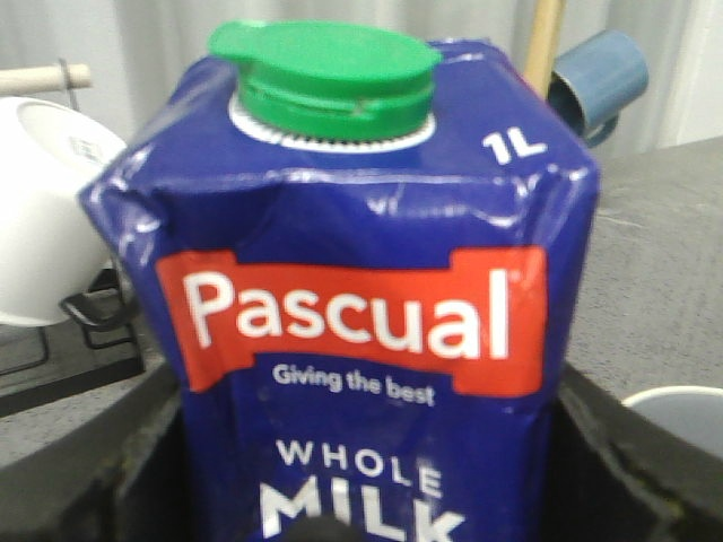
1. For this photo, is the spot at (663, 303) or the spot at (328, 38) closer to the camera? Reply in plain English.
the spot at (328, 38)
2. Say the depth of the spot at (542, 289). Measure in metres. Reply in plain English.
It's about 0.066 m away.
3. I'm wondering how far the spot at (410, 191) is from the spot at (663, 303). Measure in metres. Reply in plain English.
About 0.411 m.
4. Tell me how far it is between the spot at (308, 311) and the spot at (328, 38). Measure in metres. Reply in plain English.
Somewhere around 0.038 m.
